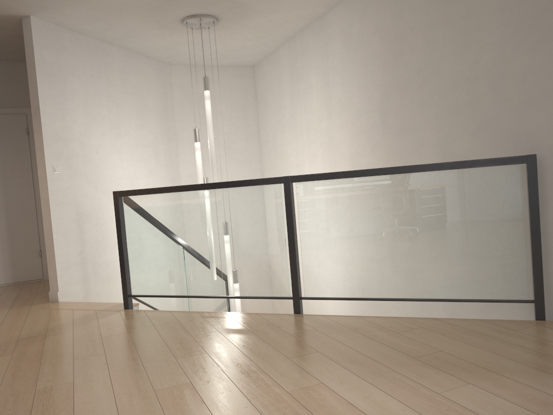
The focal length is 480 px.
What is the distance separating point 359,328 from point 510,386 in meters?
1.07

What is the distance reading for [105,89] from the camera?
534cm

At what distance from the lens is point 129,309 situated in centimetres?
405

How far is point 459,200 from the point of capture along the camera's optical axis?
303 cm

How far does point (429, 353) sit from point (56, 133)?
394cm

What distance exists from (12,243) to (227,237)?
3.57m

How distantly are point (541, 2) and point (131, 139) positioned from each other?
14.4ft

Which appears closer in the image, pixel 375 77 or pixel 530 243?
pixel 530 243

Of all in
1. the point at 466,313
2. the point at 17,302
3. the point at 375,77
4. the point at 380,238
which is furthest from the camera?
the point at 17,302

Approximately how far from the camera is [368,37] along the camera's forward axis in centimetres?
438

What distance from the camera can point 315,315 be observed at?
11.2ft

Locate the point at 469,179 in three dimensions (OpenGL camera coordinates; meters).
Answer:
(1.21, 0.17, -3.00)

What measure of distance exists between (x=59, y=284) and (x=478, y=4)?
14.0 ft

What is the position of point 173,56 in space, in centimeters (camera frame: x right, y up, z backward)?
(-133, 194, -617)

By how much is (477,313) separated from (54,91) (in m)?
4.26

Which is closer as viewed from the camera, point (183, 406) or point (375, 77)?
point (183, 406)

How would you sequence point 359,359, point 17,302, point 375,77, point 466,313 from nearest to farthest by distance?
1. point 359,359
2. point 466,313
3. point 375,77
4. point 17,302

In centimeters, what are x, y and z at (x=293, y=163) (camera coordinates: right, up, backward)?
(22, 56, -609)

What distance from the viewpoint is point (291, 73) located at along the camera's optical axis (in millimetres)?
5907

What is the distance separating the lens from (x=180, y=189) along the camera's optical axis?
3.77m

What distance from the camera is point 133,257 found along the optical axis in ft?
13.2

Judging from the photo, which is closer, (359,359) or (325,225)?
(359,359)

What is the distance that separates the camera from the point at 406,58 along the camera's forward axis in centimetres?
393
